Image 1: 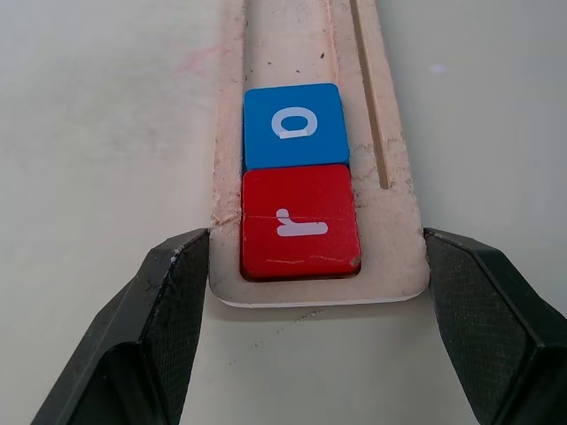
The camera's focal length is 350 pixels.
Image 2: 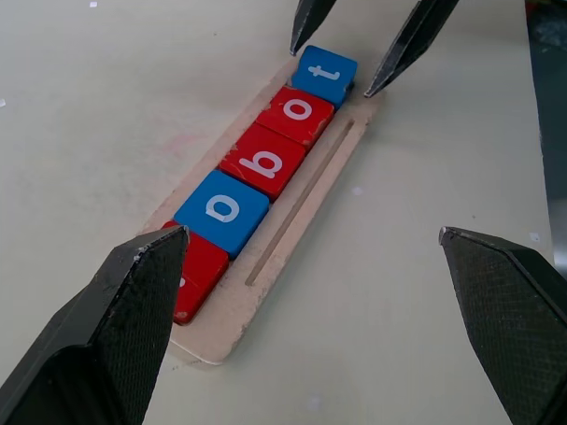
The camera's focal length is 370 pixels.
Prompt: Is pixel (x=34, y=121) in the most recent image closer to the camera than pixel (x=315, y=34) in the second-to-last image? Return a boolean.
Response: False

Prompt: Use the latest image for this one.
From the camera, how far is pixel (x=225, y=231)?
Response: 153 mm.

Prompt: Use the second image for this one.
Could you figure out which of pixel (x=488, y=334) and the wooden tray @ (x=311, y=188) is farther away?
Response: The wooden tray @ (x=311, y=188).

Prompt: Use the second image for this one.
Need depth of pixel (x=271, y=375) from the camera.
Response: 136 mm.

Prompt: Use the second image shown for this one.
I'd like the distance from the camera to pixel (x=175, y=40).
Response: 224 mm.

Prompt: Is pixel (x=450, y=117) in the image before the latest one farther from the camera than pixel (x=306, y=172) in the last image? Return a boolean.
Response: False

